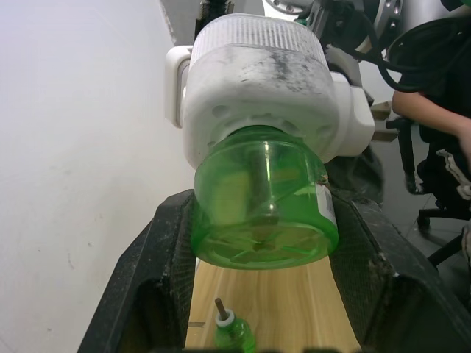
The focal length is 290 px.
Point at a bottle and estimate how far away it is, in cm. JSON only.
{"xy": [263, 216], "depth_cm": 6.7}
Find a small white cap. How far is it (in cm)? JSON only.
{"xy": [221, 323], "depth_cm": 31.6}
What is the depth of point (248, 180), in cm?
7.2
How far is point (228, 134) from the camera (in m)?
0.091
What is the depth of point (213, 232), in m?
0.071
